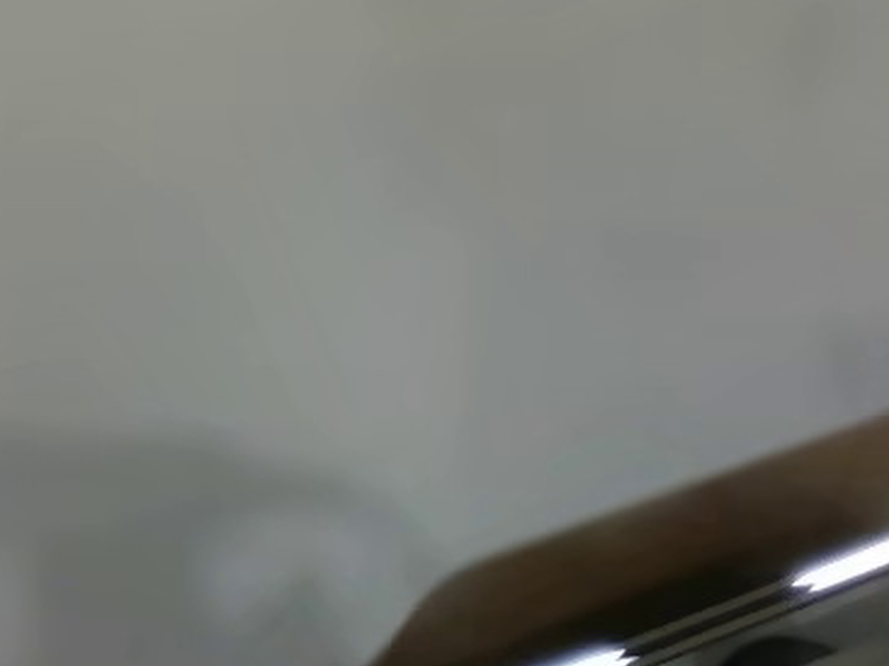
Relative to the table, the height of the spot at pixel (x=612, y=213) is 0 millimetres.
